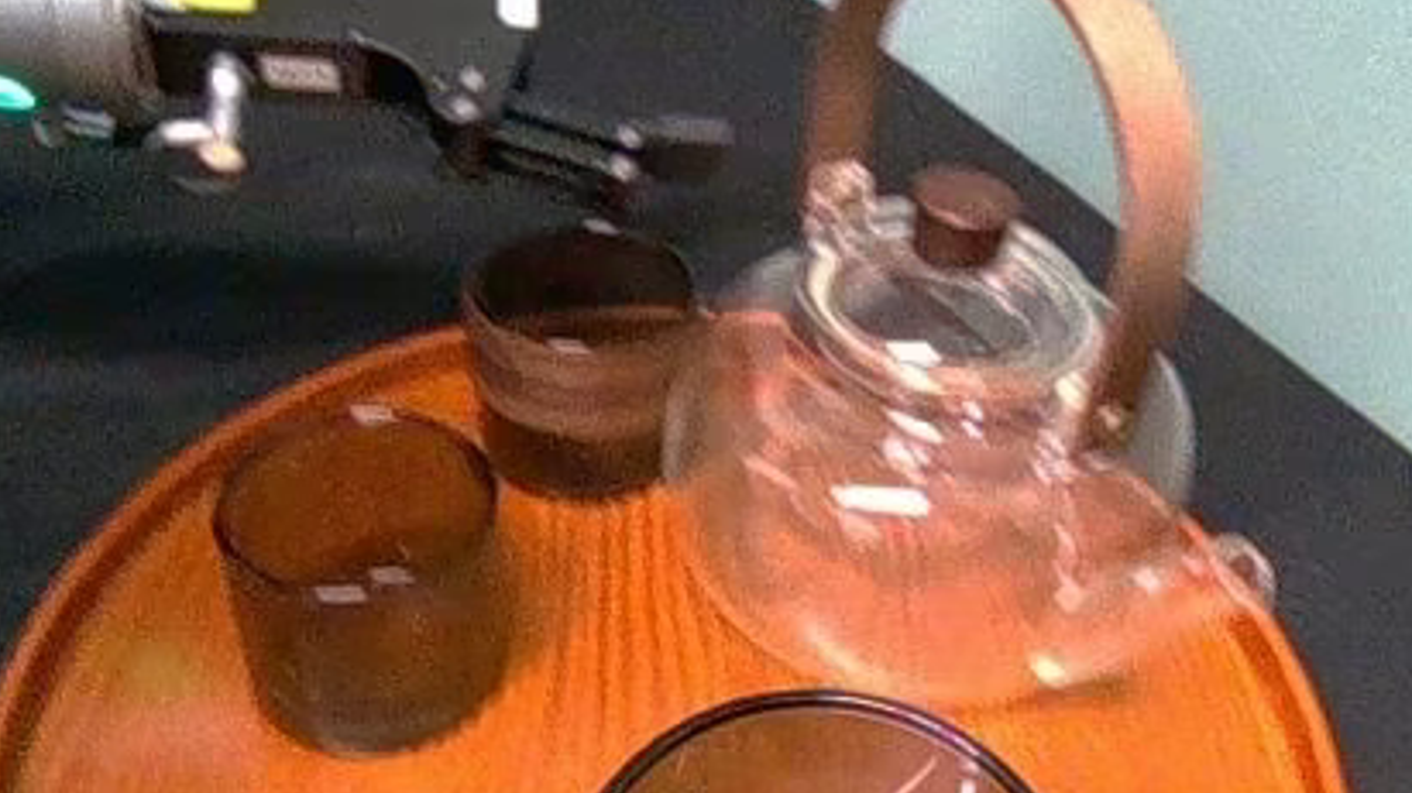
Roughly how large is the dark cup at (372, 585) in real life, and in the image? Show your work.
Actual size ≈ 8.4 cm
Endpoints: (333, 418), (410, 742)
Size in the image = √((410 - 333)² + (742 - 418)²) = 333 px
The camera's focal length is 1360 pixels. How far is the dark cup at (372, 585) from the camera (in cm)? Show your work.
Depth = focal length · actual size / size in the image = 1360 · 8.4 / 333 = 34.3 cm
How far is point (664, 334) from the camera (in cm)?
37.8
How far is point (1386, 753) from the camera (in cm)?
36.4
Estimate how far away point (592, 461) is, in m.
0.395
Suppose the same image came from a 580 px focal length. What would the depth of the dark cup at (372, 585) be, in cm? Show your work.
Depth = focal length · actual size / size in the image = 580 · 8.4 / 333 = 14.6 cm
